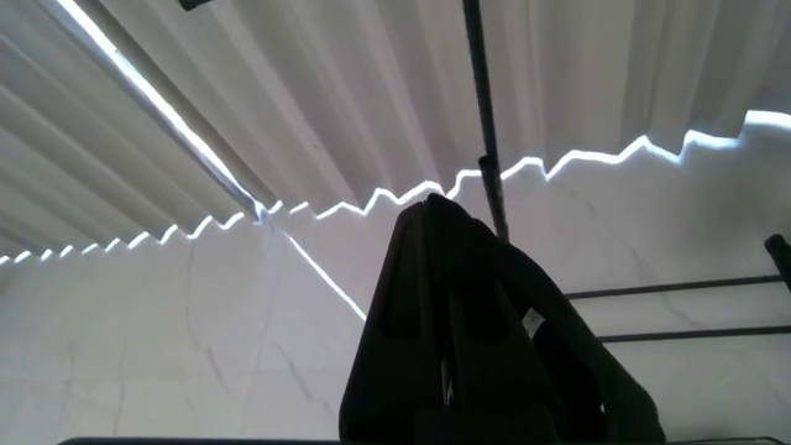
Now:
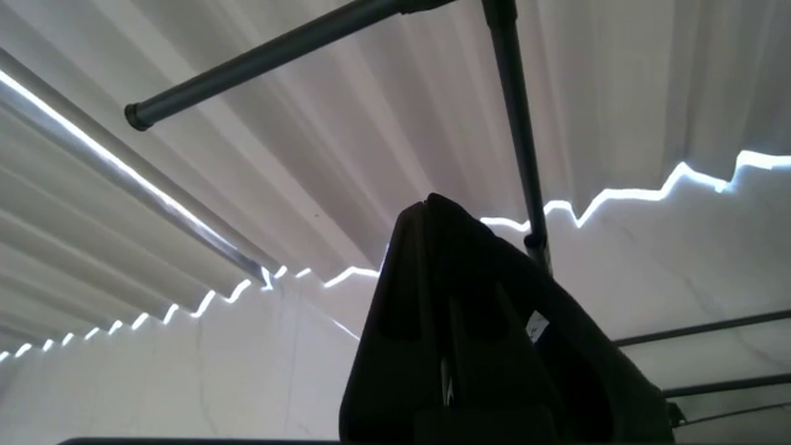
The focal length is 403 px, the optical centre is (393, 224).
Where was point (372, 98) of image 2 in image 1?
[372, 41]
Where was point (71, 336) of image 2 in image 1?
[70, 249]
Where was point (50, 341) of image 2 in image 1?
[48, 251]
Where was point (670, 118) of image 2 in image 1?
[633, 90]
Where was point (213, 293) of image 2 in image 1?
[210, 218]
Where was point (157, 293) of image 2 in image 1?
[159, 212]
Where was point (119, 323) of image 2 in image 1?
[117, 240]
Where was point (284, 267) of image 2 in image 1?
[280, 202]
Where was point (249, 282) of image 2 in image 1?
[243, 215]
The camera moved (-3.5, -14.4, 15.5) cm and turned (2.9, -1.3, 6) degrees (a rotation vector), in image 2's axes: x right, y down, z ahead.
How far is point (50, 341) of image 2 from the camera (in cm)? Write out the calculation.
In image 1: (48, 251)
Lens distortion: small
Without the rotation = (48, 251) rotated by (-2.9, 1.3, -6) degrees = (67, 306)
Parallax in y = 306 - 341 = -35 px
Pixels from centre = 306 - 224 = 82 px
Depth = (focal length * move down - pixels from centre * move ahead) / parallax = (403 * (-14.4) - 82 * 15.5) / (-35) = (-5803.2 - 1271) / (-35) = -7074.2 / (-35) = 202.1 cm
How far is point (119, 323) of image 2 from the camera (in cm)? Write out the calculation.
In image 1: (117, 240)
Lens distortion: small
Without the rotation = (117, 240) rotated by (-2.9, 1.3, -6) degrees = (133, 288)
Parallax in y = 288 - 323 = -35 px
Pixels from centre = 288 - 224 = 64 px
Depth = (focal length * move down - pixels from centre * move ahead) / parallax = (403 * (-14.4) - 64 * 15.5) / (-35) = (-5803.2 - 992) / (-35) = -6795.2 / (-35) = 194.1 cm
